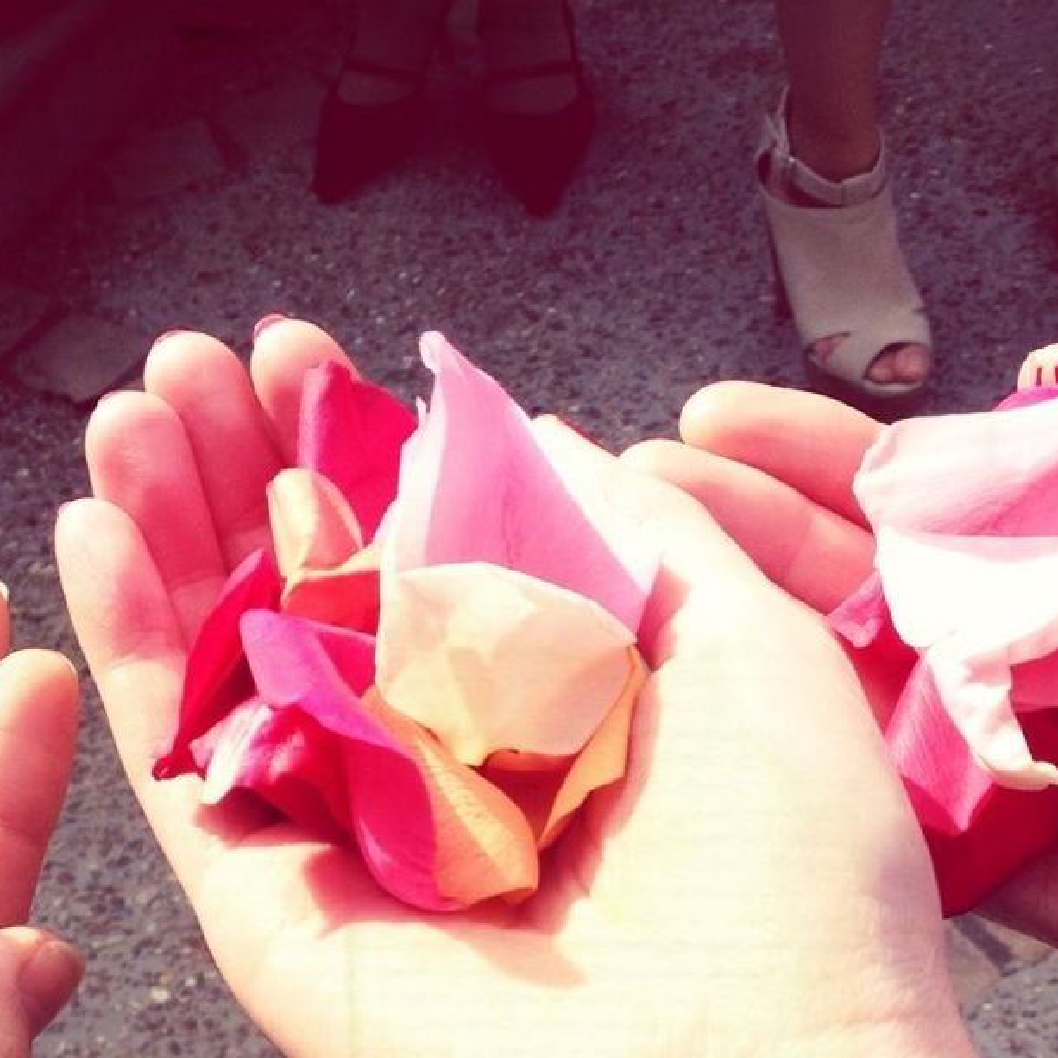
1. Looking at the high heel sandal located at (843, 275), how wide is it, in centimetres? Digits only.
7.6
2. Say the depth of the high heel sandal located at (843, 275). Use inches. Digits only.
59.2
